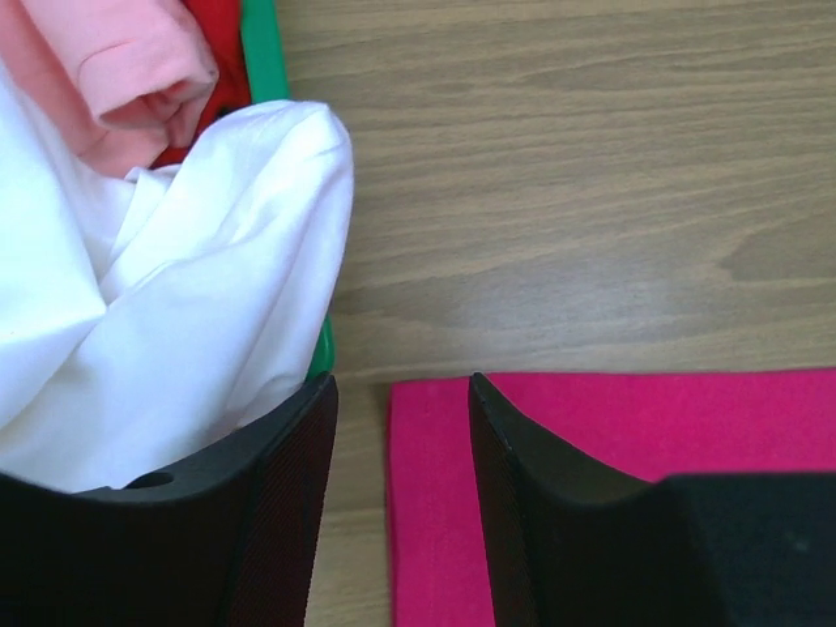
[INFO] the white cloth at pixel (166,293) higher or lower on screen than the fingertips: higher
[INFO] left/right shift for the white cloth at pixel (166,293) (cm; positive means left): 5.6
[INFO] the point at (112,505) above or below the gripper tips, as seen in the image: below
